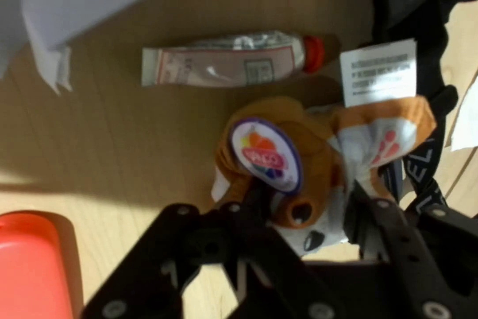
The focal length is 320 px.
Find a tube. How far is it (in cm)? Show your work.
Position in the image: (232, 61)
Opposite edges: (141, 71), (325, 50)
Size in pixels = sqrt((325 - 141)^2 + (71 - 50)^2) = 185 px
Physical size: about 8.1 cm
Depth = focal length * physical size / size in pixels = 320 * 8.1 / 185 = 14.0 cm
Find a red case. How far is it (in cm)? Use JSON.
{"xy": [18, 266], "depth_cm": 14.2}
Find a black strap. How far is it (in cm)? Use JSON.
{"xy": [443, 102], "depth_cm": 17.1}
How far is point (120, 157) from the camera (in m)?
0.15
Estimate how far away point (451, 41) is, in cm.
20.5
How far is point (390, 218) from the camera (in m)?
0.12
